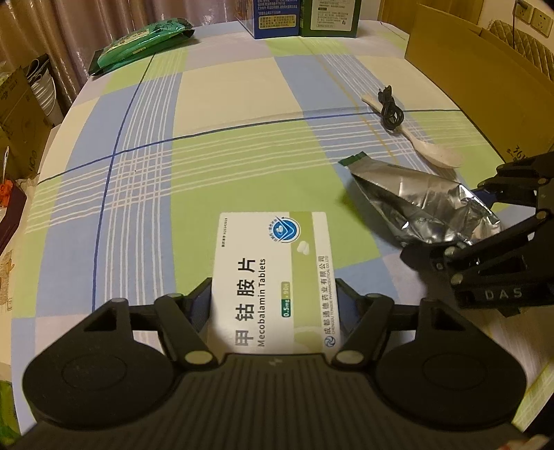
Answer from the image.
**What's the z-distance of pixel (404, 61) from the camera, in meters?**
Around 0.383 m.

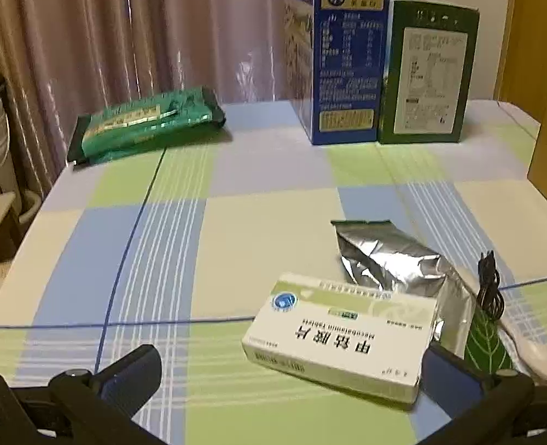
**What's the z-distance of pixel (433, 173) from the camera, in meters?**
Around 0.479 m.

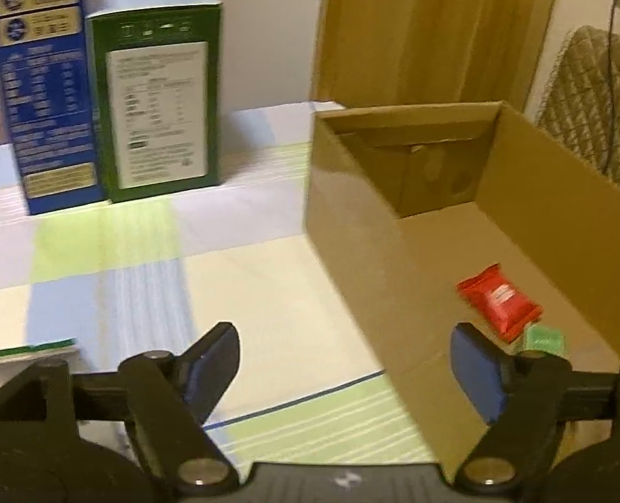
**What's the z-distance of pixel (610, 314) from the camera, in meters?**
Around 0.381 m.

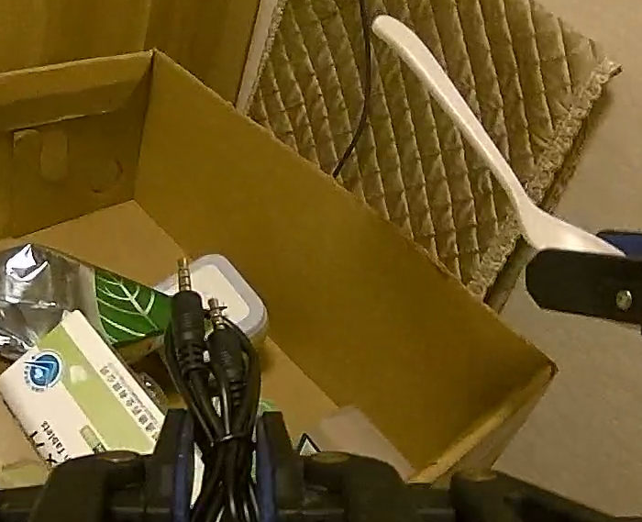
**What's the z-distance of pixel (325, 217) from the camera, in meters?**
Around 0.383 m.

